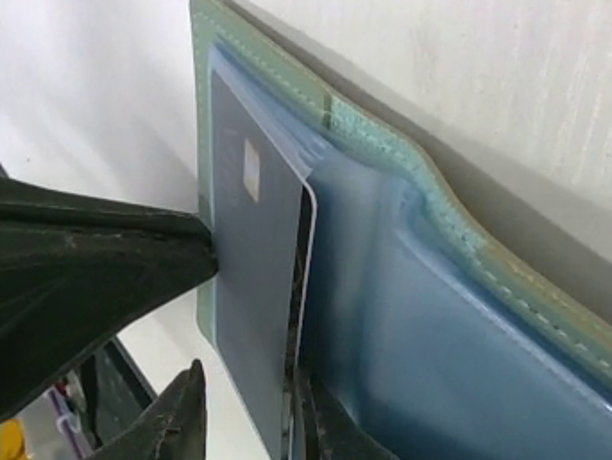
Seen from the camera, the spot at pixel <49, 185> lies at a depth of 36.4 centimetres.
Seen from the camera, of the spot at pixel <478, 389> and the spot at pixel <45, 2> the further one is the spot at pixel <45, 2>.
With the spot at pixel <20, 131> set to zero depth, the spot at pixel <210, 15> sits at -23.0 centimetres.
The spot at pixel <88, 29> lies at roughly 24.5 centimetres from the camera.
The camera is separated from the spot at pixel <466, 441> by 11.0 centimetres.
